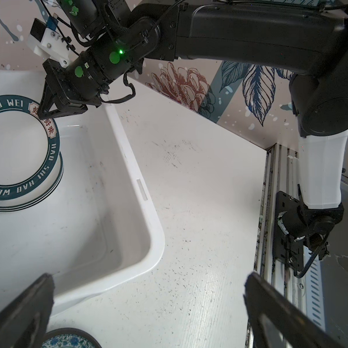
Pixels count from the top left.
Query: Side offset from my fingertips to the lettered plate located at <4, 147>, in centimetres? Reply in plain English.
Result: For the lettered plate located at <4, 147>: 25.5 cm left.
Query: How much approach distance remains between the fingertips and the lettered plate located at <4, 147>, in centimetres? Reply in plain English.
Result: Roughly 27.3 cm ahead of the tips.
